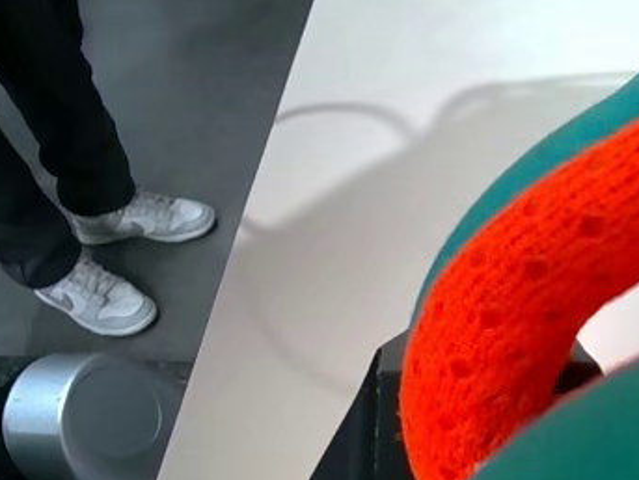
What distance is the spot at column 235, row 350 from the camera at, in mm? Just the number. 320
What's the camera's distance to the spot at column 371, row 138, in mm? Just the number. 379
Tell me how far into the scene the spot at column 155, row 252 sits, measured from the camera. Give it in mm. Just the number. 1352
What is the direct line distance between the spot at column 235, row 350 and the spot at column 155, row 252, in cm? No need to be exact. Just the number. 106
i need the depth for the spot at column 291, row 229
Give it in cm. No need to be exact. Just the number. 35
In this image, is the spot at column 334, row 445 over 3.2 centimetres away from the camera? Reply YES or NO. YES
